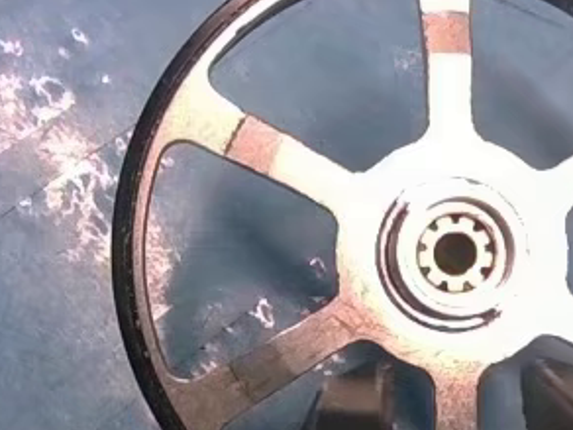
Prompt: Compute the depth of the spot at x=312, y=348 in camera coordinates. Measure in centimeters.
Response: 9.7cm.

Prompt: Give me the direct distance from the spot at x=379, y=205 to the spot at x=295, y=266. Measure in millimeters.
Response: 37mm.

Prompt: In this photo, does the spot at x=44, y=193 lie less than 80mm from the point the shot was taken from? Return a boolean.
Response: False

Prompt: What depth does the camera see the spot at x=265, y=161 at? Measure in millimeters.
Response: 99mm.

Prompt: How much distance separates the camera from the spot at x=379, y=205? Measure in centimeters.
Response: 9.7cm.

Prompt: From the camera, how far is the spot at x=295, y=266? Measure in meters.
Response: 0.132m.

